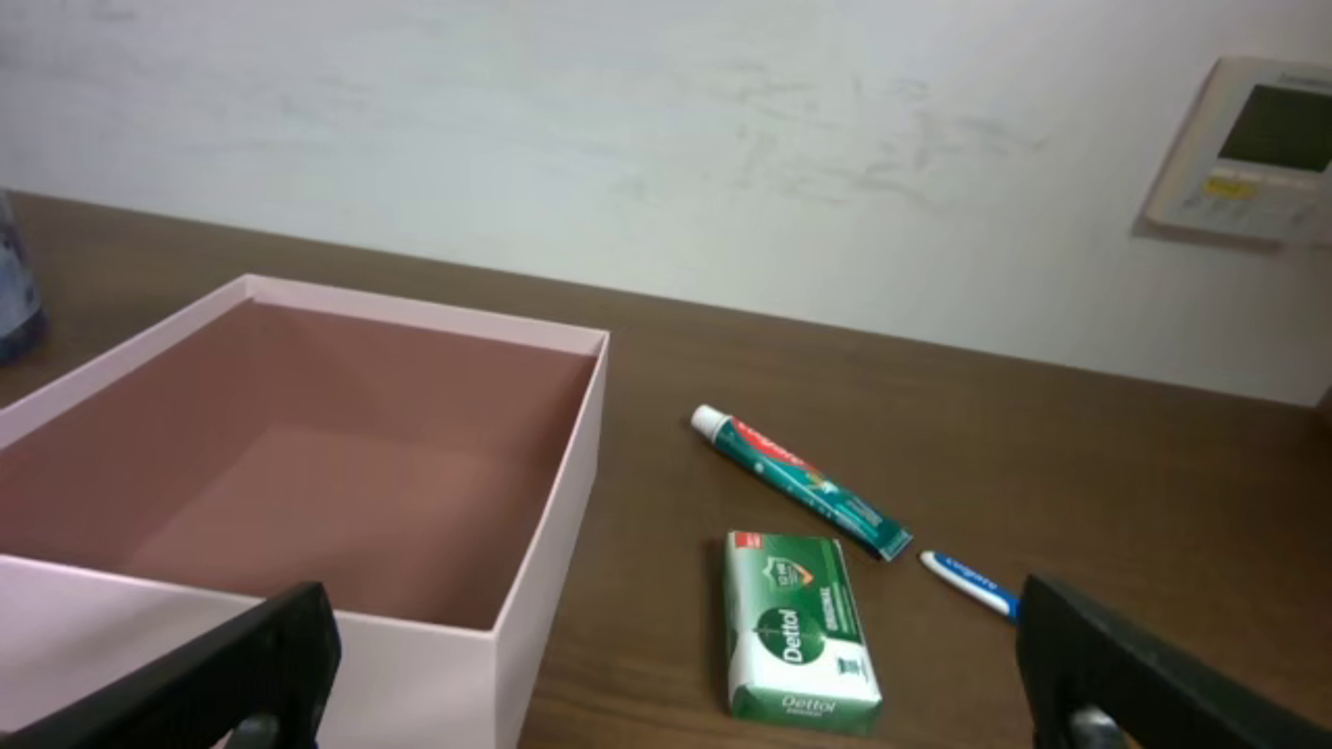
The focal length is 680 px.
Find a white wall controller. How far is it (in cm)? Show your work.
Location: (1245, 175)
Opposite edges: (1237, 235), (1257, 59)
Size in the image = √((1257 - 1237)² + (235 - 59)²) = 177 px
Real size ≈ 13.1 cm
Distance from the camera = focal length × real size / size in the image = 680 × 13.1 / 177 = 50.3 cm
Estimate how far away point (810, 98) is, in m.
0.536
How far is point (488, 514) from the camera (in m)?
0.349
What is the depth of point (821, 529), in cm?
37.4
